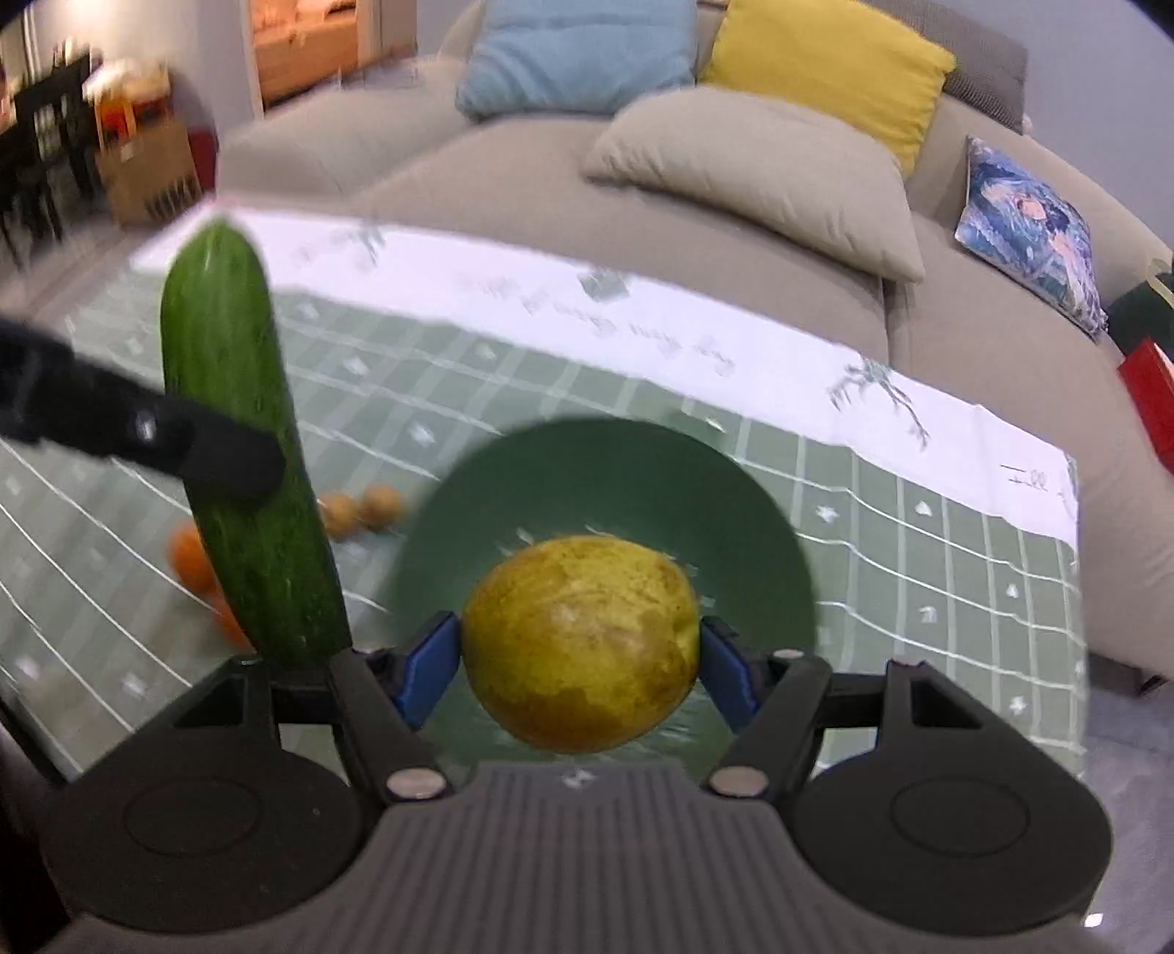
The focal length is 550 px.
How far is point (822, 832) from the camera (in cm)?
4.7
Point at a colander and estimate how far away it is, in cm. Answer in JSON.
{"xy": [610, 478], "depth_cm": 30.6}
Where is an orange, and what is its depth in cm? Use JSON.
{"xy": [190, 558], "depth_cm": 26.9}
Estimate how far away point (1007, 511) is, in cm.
38.8
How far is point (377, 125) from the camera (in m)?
0.693
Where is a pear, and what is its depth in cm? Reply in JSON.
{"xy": [579, 643], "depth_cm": 10.7}
